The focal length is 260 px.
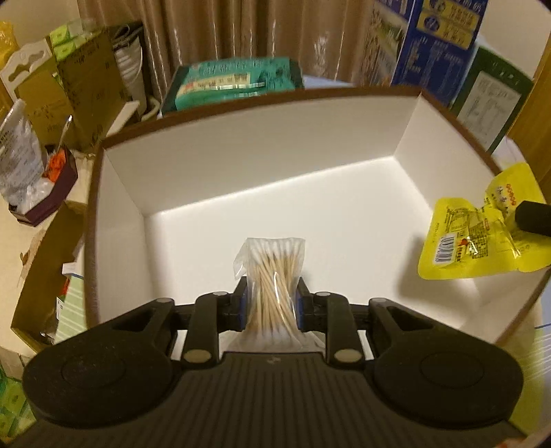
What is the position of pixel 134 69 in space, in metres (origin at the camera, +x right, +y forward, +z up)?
(-0.682, 0.970, 0.740)

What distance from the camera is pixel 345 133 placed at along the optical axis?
26.5cm

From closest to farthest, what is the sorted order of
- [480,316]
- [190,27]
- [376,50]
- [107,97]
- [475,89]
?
[480,316] < [475,89] < [376,50] < [107,97] < [190,27]

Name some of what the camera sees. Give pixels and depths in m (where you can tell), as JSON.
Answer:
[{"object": "white box", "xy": [240, 165], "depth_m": 0.255}, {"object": "green tissue pack", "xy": [234, 82], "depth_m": 0.340}, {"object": "crumpled plastic bag", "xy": [17, 165]}]

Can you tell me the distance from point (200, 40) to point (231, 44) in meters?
0.201

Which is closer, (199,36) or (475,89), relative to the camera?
(475,89)

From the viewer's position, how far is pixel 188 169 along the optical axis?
0.763 feet

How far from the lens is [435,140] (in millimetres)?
248

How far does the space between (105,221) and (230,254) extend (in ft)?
0.412

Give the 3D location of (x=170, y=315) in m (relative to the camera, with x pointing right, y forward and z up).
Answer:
(-0.038, 0.085, -0.035)

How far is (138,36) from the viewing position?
2.943 feet

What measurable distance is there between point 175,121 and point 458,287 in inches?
13.06

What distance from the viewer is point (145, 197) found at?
24.0cm

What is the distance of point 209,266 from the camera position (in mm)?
241

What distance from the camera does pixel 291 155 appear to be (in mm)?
268

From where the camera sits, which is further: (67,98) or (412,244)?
(67,98)

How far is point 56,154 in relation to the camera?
24.73 inches

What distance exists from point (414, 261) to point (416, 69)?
23.6 centimetres
